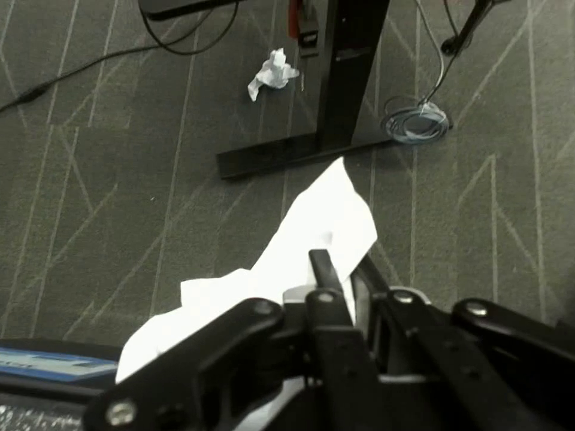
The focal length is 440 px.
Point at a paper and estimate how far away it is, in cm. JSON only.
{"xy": [287, 245], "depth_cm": 16.8}
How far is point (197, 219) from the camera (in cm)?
117.5
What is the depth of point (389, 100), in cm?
120.5
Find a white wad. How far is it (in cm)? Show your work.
Pixel: (272, 72)
Endpoints: (247, 90), (286, 63)
Apparent size = sqrt((286 - 247)^2 + (90 - 63)^2) = 47 px
Real size ≈ 13.5 cm
Distance = focal length * real size / apparent size = 440 * 13.5 / 47 = 126.4 cm
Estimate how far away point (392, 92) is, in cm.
121.1
